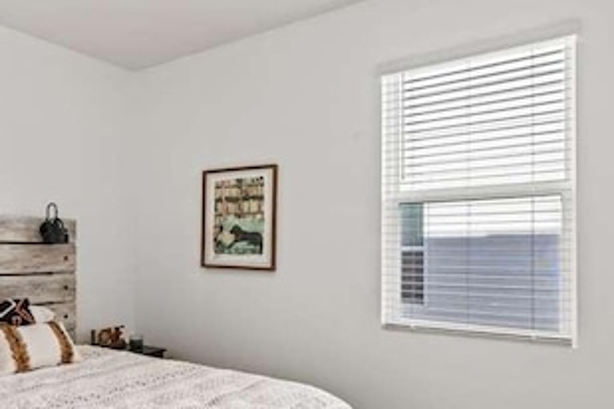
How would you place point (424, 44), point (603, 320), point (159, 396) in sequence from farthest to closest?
point (424, 44), point (603, 320), point (159, 396)

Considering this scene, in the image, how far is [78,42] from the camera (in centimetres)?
374

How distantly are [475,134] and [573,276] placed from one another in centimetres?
83

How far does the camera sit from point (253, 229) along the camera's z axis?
371 cm

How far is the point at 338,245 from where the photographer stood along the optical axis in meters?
3.41

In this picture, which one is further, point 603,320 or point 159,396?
point 603,320

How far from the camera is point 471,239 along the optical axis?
123 inches

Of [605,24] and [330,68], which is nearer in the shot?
[605,24]

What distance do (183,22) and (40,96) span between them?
106 cm

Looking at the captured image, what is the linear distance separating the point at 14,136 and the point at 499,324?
2981 mm

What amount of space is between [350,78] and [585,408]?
2026 millimetres

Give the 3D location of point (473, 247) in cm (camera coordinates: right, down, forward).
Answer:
(81, 23, 312)

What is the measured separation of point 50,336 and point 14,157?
4.18ft

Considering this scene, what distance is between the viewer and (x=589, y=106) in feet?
9.45

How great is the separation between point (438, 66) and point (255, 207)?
1315 mm

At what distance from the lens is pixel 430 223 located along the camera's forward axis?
323 cm

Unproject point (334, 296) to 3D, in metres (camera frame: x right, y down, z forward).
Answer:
(0.14, 0.55, 3.40)

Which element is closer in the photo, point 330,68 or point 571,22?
point 571,22

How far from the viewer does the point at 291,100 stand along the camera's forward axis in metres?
3.66

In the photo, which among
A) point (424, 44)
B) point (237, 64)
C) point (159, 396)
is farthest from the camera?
point (237, 64)

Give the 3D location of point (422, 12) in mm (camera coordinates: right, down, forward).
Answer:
(561, -987, 3298)

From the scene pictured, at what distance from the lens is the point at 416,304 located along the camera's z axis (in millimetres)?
3219

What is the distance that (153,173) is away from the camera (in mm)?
4208
